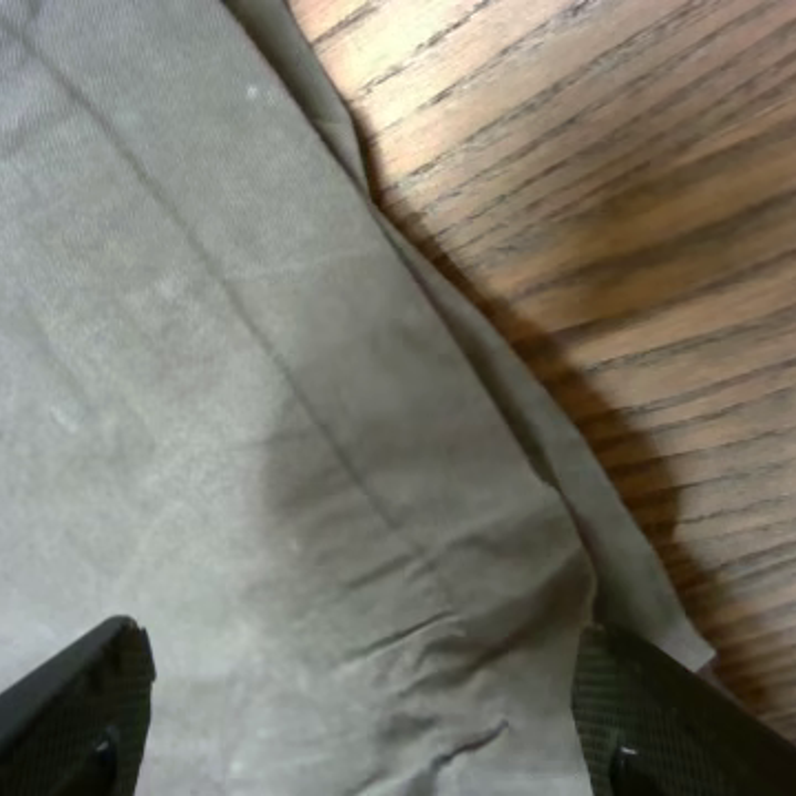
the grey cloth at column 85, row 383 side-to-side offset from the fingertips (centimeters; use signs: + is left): 6
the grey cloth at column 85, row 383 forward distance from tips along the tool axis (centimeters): 7
